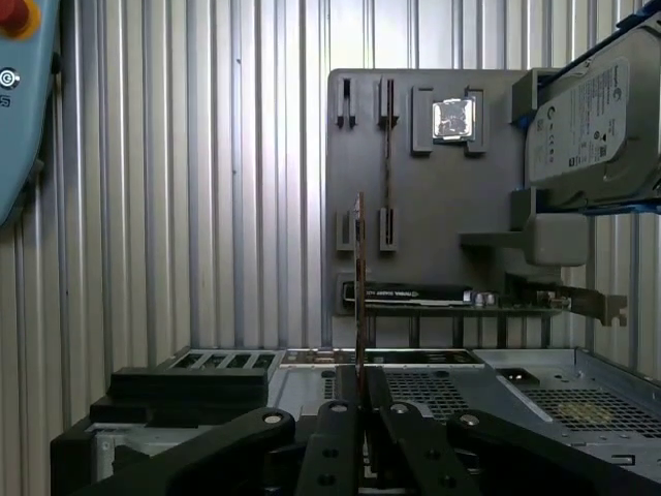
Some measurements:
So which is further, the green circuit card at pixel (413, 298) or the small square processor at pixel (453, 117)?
My answer is the small square processor.
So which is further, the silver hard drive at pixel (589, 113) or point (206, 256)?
My answer is point (206, 256).
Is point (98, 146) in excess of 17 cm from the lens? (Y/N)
Y
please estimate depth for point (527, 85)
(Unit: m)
Roughly 0.322 m from the viewpoint.
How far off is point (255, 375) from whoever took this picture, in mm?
Point (255, 375) sits about 232 mm away.
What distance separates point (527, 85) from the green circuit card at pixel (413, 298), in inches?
That's roughly 7.7 in.
